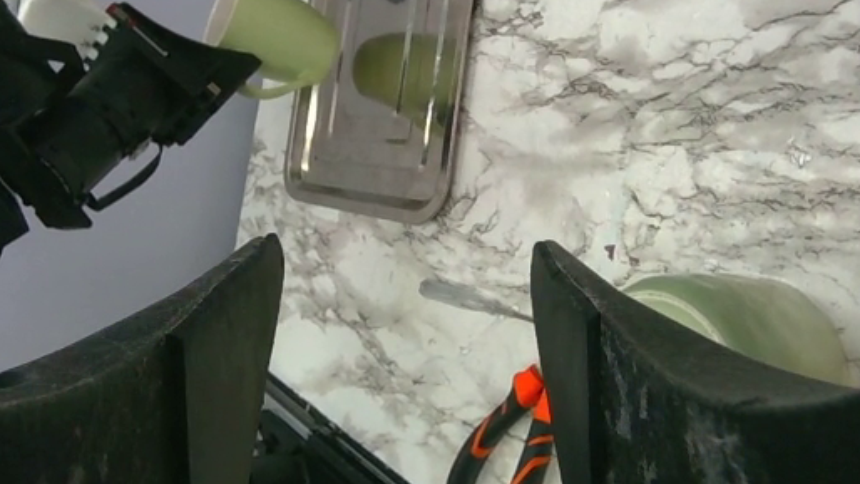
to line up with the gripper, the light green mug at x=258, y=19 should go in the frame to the right.
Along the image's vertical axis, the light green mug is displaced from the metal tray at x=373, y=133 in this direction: up.
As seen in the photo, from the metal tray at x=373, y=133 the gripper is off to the right.
